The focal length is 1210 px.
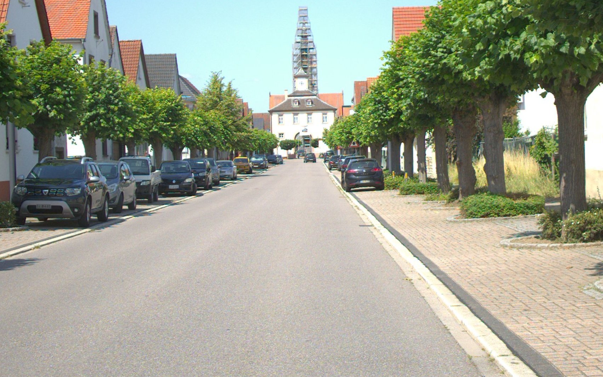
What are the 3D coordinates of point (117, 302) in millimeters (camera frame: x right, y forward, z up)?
(-1911, 12599, -1173)

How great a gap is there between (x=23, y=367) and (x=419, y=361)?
2850 mm

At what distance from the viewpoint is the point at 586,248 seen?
17331 millimetres

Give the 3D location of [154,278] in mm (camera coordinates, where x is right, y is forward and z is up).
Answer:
(-1827, 15128, -1111)

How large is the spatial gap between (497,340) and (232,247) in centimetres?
1058

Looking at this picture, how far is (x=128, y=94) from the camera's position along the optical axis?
4220cm

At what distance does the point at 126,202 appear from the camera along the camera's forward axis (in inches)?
1429

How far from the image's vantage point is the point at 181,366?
8.68 m

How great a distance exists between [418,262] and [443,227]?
7.20m

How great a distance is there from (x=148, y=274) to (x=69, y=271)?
152 centimetres

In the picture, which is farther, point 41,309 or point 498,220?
point 498,220

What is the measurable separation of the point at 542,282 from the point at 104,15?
50.0 metres

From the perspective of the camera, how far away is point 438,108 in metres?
32.1

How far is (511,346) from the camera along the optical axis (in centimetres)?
952

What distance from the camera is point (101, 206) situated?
29.7m

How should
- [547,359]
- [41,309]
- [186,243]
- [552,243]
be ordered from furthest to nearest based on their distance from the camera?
1. [186,243]
2. [552,243]
3. [41,309]
4. [547,359]

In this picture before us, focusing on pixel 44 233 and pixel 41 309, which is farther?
pixel 44 233

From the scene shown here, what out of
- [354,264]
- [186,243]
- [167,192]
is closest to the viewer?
[354,264]

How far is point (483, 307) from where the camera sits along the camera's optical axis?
39.3 ft

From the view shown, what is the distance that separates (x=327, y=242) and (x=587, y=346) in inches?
478

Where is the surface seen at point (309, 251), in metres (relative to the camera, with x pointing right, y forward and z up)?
(0.12, 19.20, -1.00)

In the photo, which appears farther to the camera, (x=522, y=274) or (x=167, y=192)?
(x=167, y=192)

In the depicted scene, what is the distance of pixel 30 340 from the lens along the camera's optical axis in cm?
1003
